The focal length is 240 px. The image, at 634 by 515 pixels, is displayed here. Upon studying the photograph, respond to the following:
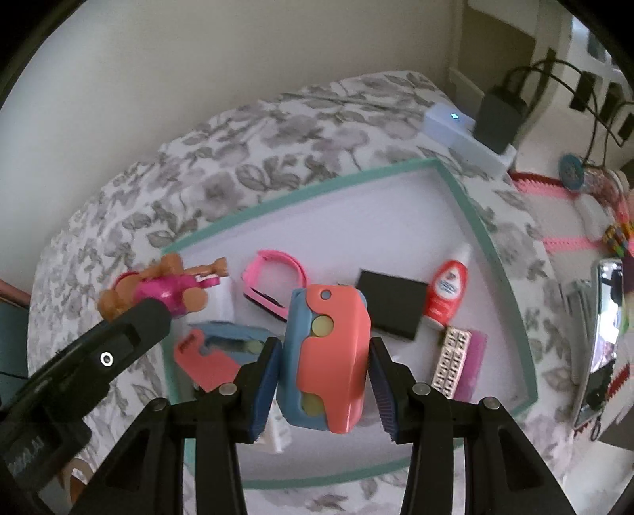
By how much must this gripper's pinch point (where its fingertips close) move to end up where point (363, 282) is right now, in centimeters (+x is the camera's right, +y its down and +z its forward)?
(2.8, -3.4, 4.1)

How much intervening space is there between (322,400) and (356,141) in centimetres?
26.1

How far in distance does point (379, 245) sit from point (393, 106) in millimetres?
223

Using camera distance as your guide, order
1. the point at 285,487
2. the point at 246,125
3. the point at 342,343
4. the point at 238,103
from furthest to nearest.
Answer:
1. the point at 238,103
2. the point at 246,125
3. the point at 285,487
4. the point at 342,343

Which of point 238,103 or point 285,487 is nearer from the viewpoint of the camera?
point 285,487

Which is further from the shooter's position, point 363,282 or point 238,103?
point 238,103

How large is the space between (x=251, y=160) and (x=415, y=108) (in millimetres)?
234

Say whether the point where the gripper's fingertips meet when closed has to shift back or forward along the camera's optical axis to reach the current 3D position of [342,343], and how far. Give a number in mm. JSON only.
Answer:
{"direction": "back", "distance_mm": 23}

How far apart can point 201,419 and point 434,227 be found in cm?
21.6

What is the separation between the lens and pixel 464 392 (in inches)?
5.74

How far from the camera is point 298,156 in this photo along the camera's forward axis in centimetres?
24.4

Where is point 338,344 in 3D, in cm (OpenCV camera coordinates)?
(0.7, 2.9, 10.7)

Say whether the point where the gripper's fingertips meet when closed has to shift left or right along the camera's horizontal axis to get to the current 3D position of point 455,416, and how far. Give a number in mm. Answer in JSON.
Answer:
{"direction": "right", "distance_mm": 45}

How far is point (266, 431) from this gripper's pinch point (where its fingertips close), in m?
0.082

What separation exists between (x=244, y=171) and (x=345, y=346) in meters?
0.231

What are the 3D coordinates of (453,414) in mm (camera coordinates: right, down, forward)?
(46, 47, 66)

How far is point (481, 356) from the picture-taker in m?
0.152

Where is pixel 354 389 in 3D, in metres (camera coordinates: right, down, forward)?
(0.014, 0.048, 0.099)

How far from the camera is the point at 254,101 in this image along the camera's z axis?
0.320 metres

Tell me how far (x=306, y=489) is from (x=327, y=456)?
42 mm

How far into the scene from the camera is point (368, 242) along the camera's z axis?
0.206 meters

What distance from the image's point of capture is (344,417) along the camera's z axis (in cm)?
9.4

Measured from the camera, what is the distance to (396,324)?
15.5 centimetres

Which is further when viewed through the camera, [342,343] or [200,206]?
[200,206]

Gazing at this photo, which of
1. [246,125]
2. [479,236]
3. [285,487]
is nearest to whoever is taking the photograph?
[285,487]

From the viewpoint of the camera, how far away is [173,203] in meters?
0.262

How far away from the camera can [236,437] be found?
0.208ft
